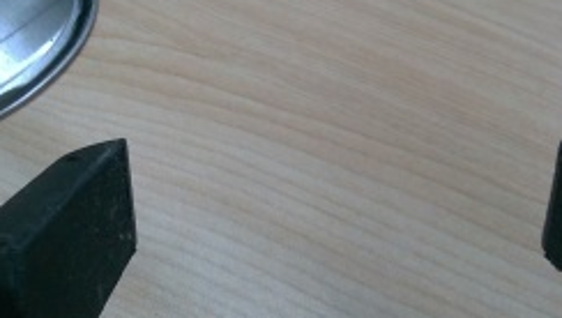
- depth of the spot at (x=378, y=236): 164 millimeters
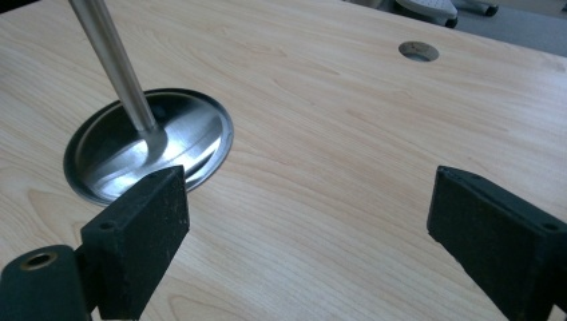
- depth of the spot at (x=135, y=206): 70 millimeters
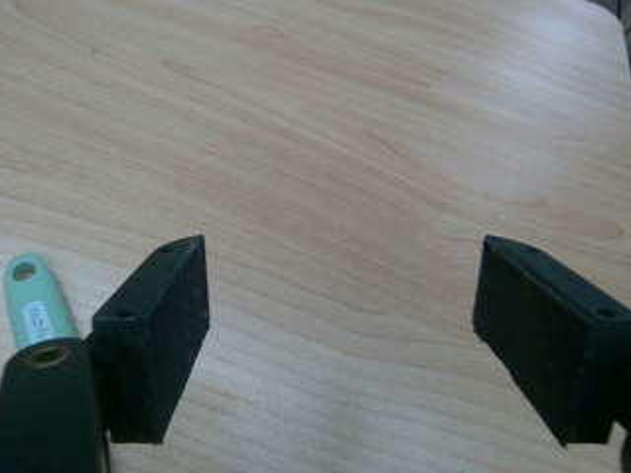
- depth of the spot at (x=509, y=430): 160 millimeters
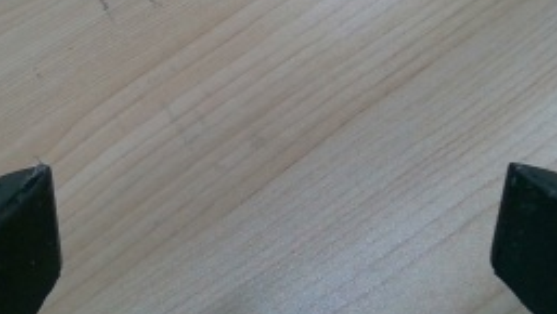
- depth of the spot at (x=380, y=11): 186 millimeters
